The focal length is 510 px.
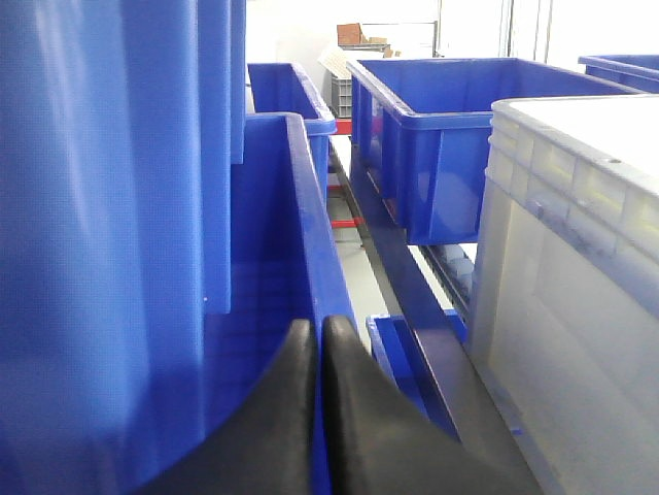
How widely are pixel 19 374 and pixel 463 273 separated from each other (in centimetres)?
51.1

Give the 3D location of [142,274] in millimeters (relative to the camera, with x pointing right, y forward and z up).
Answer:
(-50, 147, -14)

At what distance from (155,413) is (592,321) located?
0.713 ft

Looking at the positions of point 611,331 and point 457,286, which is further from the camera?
point 457,286

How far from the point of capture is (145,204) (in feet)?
0.465

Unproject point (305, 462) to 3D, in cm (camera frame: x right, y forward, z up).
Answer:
(-0.1, 6.5, -3.0)

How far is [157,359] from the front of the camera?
163 millimetres

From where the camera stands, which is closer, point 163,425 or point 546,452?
point 163,425

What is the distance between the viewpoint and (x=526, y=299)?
337mm

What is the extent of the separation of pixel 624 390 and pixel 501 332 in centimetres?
13.5

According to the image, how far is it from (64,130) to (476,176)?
0.547 meters

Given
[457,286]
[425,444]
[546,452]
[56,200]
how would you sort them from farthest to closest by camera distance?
[457,286] → [546,452] → [56,200] → [425,444]

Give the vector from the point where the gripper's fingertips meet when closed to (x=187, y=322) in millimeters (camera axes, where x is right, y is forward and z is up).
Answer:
(-42, 45, -1)

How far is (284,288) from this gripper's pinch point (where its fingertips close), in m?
0.408

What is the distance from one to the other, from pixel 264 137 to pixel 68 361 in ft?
1.312

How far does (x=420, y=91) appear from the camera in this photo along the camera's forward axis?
963mm

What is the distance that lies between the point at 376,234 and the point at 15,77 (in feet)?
1.773

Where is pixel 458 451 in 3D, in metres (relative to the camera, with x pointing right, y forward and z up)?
(0.019, 0.069, -0.030)

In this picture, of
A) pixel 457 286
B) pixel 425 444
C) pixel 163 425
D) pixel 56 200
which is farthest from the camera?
pixel 457 286

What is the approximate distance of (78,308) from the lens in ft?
0.398

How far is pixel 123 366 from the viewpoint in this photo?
0.468ft

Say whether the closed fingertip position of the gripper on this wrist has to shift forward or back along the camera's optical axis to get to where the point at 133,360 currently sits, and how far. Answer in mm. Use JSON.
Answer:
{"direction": "forward", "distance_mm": 26}

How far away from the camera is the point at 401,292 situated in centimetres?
49.7

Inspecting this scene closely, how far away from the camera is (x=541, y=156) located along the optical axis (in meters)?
0.298

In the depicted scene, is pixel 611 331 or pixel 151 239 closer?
pixel 151 239

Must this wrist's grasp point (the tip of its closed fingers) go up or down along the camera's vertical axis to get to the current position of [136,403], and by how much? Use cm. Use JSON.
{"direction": "down", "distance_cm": 2.5}

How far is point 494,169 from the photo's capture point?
0.363 metres
